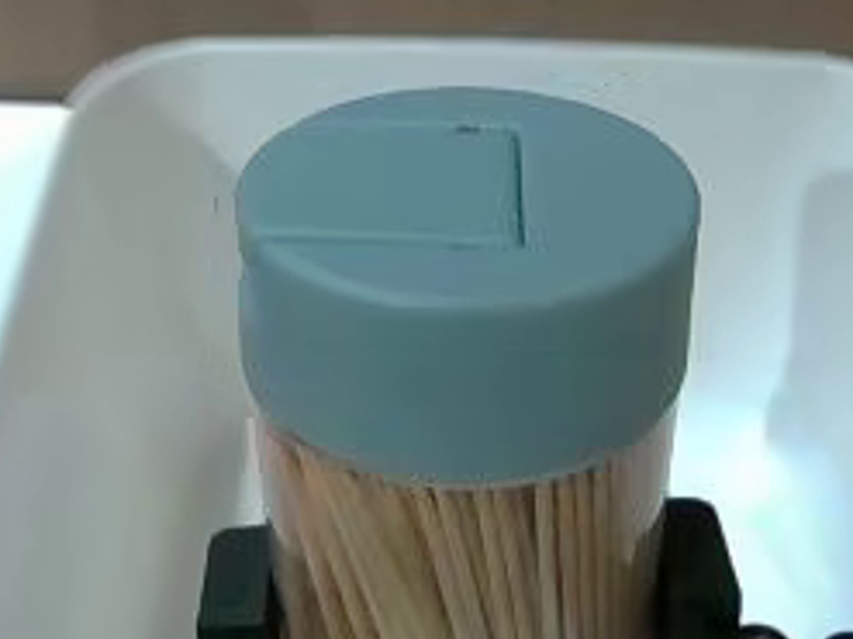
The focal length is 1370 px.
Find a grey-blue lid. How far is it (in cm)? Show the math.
Position in the image: (464, 281)
Edges: (243, 286), (688, 286)
Span in the image = 688 − 243 = 445 px
Real span ≈ 4.1 cm
Depth = focal length × real span / span in the image = 1370 × 4.1 / 445 = 12.6 cm
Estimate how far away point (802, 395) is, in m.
0.348
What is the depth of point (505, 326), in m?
0.115
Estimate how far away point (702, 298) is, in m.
0.348
